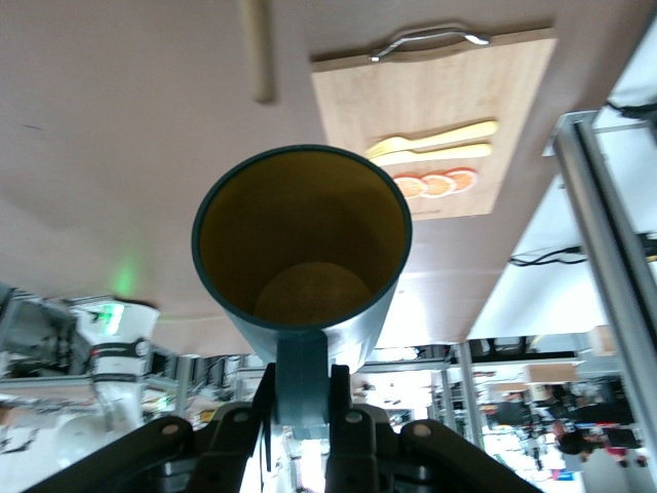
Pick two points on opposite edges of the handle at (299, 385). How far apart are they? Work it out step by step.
Real span ≈ 1.6 cm
Endpoints: (275, 385), (329, 385)
Span in the image = 329 − 275 = 54 px
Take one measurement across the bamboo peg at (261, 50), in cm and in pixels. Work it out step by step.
Real span ≈ 2.6 cm
Endpoints: (247, 52), (272, 50)
Span in the image = √((272 − 247)² + (52 − 50)²) = 25 px
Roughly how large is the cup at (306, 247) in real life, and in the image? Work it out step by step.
Real span ≈ 8.8 cm
Endpoints: (255, 156), (367, 354)
Span in the image = √((367 − 255)² + (354 − 156)²) = 227 px
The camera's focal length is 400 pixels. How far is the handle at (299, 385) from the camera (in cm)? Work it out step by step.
Depth = focal length × real span / span in the image = 400 × 1.6 / 54 = 11.9 cm
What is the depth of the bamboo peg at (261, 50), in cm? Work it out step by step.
Depth = focal length × real span / span in the image = 400 × 2.6 / 25 = 41.6 cm
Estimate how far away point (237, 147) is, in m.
0.529
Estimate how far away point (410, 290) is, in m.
1.034
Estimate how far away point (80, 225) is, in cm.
70.1
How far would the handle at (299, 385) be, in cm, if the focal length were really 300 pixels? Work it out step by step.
Depth = focal length × real span / span in the image = 300 × 1.6 / 54 = 8.9 cm
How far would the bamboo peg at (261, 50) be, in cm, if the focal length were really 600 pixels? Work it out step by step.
Depth = focal length × real span / span in the image = 600 × 2.6 / 25 = 62.4 cm
